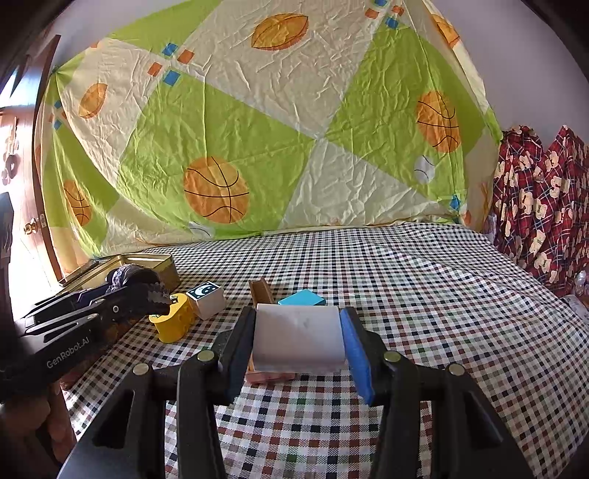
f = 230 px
- Is the spot at pixel (x=371, y=145) further away from the camera than the cloth at (x=423, y=295)? (Y/N)
- Y
- If you measured straight from the spot at pixel (x=170, y=90) to the cloth at (x=423, y=295) with a ruler, what would you get (cm)? Tell me briefly.
- ~63.5cm
- Work out how far the spot at pixel (x=330, y=62) is from the camera's viewpoint. I need it in cm. Tell me briefly.
- Approximately 35.7cm.
- How far is it from the spot at pixel (x=213, y=301) over to the spot at pixel (x=208, y=93) (cm)? Tell me briefly.
- Roughly 43.4cm in a straight line.
- Tell me the distance from the viewpoint to the spot at pixel (x=213, y=301). I need it in cm. Tell me briefly.
- About 26.1cm.
- The spot at pixel (x=170, y=90) is how far from the camera (cm)? Tell me briefly.
- 36.2cm.
- What's the spatial distance between the spot at pixel (x=371, y=145) and the spot at pixel (x=296, y=126) (cm)? Tell me briefly.
- The distance is about 16.5cm.
